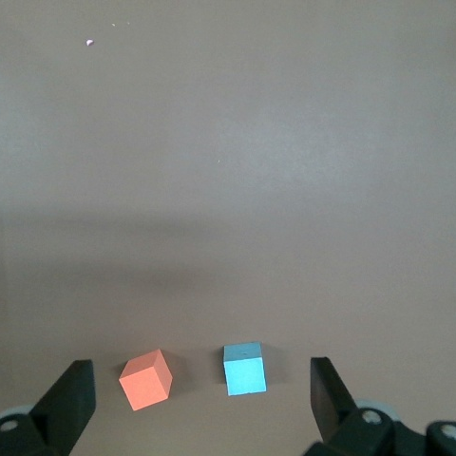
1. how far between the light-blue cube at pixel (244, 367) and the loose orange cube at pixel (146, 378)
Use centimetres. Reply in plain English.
The distance of the light-blue cube at pixel (244, 367) from the loose orange cube at pixel (146, 378) is about 15.4 cm.
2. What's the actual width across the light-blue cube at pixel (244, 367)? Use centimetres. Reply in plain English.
The real width of the light-blue cube at pixel (244, 367) is roughly 6.3 cm.
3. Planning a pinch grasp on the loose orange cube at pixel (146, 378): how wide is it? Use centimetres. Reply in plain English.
Measured across, the loose orange cube at pixel (146, 378) comes to 7.9 cm.
